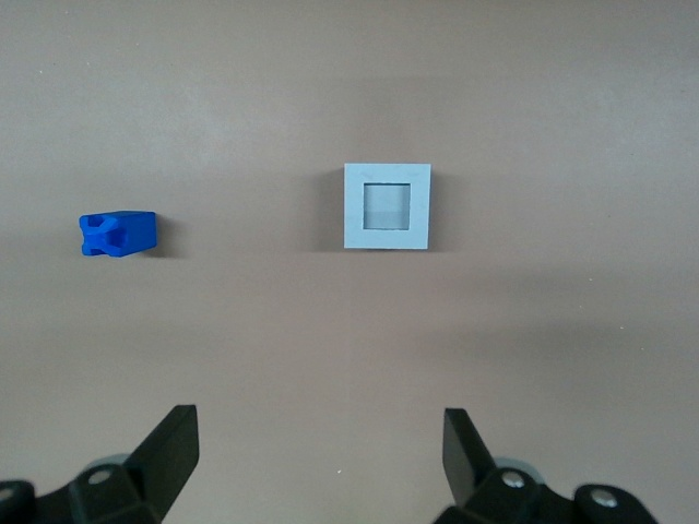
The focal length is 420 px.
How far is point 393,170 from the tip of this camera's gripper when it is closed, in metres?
0.33

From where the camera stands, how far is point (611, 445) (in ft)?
1.89

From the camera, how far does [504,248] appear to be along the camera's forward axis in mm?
532

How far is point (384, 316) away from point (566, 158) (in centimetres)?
29.7

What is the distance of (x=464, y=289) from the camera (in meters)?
0.54

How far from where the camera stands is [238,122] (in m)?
0.52

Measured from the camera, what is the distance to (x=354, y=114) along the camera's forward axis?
508 mm

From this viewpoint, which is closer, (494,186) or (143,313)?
(494,186)

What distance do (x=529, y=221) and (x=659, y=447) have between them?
0.37 m

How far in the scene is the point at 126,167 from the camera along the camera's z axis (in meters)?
0.53

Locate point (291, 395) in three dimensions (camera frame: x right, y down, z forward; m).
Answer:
(-0.087, 0.184, 0.580)

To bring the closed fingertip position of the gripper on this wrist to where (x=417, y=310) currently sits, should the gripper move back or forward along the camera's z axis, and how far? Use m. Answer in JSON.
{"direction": "forward", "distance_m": 0.396}

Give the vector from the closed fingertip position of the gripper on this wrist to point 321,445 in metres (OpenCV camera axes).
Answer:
(-0.037, 0.206, 0.437)

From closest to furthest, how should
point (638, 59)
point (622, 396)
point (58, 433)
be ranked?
point (638, 59) → point (622, 396) → point (58, 433)

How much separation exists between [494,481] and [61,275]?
629mm

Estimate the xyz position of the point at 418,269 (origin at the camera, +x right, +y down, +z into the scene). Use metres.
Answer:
(0.083, 0.008, 0.541)

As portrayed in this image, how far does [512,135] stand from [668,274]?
0.27 meters

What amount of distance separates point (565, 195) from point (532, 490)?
0.50 metres

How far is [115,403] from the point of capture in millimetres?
591

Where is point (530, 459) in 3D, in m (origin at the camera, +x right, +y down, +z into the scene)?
(0.246, 0.276, 0.585)

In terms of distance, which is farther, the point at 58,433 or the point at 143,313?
the point at 58,433

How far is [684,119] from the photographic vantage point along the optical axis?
49.6 cm

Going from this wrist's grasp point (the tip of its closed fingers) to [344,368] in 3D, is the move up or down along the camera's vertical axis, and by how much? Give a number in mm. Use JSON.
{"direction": "down", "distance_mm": 90}

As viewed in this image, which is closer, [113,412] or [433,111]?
[433,111]

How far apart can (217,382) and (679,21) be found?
0.72 meters

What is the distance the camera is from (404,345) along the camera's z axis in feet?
1.84

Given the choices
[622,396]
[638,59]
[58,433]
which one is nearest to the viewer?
[638,59]
